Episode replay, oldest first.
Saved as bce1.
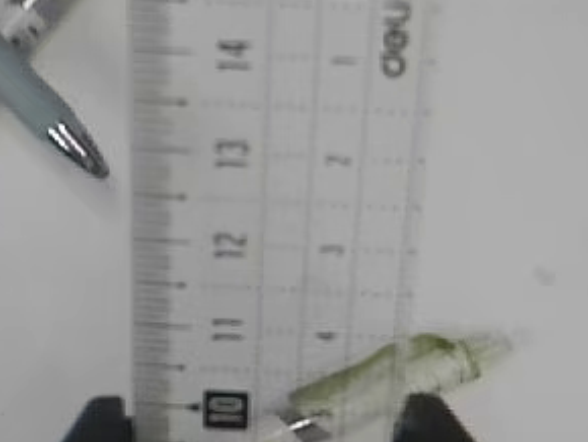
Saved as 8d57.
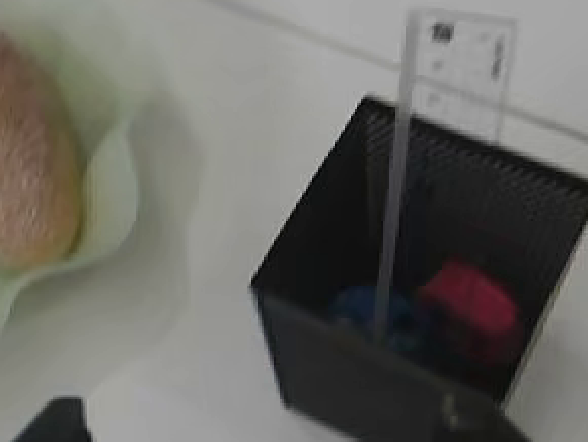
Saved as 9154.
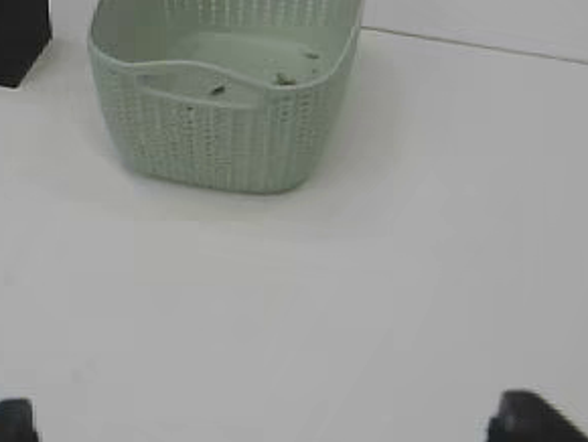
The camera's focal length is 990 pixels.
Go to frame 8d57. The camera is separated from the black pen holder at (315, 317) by 26 cm.
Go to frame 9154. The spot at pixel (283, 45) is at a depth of 74 cm.
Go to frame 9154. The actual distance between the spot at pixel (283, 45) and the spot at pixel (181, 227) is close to 21 cm.
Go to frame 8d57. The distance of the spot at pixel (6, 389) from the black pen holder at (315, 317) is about 16 cm.
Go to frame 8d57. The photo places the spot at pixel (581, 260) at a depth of 38 cm.
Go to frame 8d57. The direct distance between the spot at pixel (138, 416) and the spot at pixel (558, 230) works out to 17 cm.
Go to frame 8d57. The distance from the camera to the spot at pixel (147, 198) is 41 cm.
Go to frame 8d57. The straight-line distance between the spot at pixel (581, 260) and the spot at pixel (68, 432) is 31 cm.
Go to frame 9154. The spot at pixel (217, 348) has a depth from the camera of 52 cm.
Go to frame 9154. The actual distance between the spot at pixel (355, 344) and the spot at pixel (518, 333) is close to 9 cm.
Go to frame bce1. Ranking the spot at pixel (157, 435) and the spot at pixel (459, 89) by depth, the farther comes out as the spot at pixel (459, 89).
